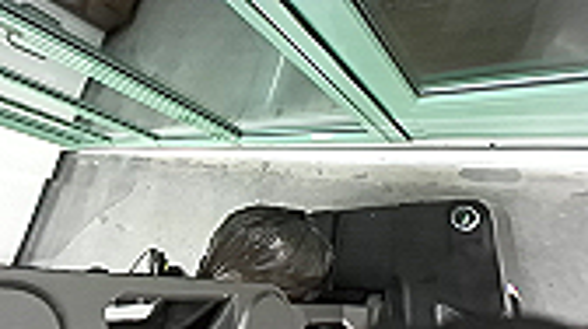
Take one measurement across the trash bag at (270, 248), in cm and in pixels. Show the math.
Real size ≈ 24.8 cm
Opposite edges: (213, 236), (329, 262)
Apparent size = sqrt((329 - 213)^2 + (262 - 236)^2) = 119 px
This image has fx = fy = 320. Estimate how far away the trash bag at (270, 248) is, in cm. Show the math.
Distance = focal length * real size / apparent size = 320 * 24.8 / 119 = 66.7 cm
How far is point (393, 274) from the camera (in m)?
0.783
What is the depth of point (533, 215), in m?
0.833
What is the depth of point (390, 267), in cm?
79.3
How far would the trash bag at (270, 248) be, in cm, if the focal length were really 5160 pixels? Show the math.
Distance = focal length * real size / apparent size = 5160 * 24.8 / 119 = 1075.4 cm
